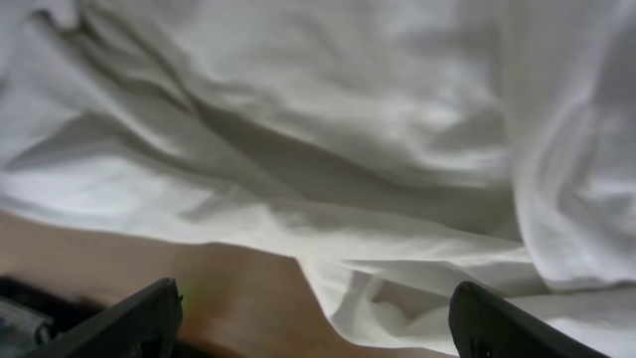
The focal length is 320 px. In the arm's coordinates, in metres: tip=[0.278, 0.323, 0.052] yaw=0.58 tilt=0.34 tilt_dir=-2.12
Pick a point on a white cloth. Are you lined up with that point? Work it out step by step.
White cloth: at (385, 139)
Spot straight below the gripper: (344, 220)
Offset right in the picture: about 0.009 m
Offset up in the picture: about 0.025 m
Picture right, in the arm's axes = (cos(yaw), sin(yaw)) = (cos(0.58), sin(0.58)) = (0.836, 0.548)
Picture up, in the arm's axes = (-sin(yaw), cos(yaw)) = (-0.548, 0.836)
Move = offset right * picture right + offset up * picture up = 0.009 * (0.836, 0.548) + 0.025 * (-0.548, 0.836) = (-0.006, 0.026) m
Goal = tip + move = (0.278, 0.323) + (-0.006, 0.026) = (0.272, 0.349) m
Distance to move = sqrt((-0.006)^2 + 0.026^2) = 0.027 m
Lined up (within 0.02 m)? 0.027 >= 0.02, so no
